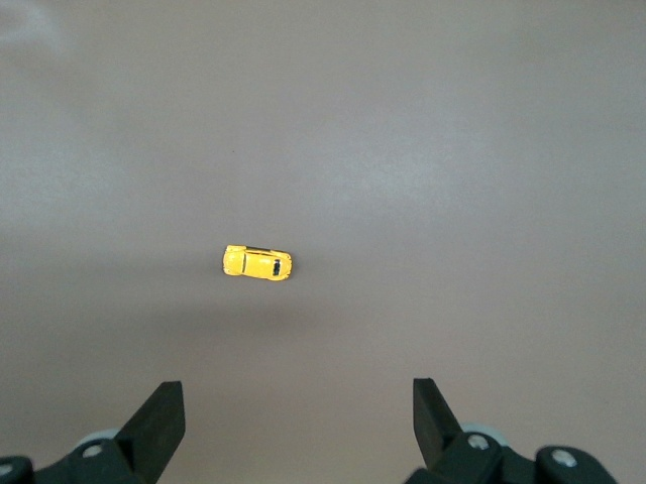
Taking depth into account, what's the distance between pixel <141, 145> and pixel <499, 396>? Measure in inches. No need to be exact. About 28 inches
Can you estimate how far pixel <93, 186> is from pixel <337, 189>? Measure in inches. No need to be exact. About 15 inches
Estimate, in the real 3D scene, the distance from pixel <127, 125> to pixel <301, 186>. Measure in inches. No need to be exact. About 11 inches
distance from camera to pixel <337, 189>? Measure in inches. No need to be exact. About 24 inches
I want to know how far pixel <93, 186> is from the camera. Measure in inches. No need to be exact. About 24 inches
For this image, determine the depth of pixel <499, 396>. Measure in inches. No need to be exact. About 25 inches
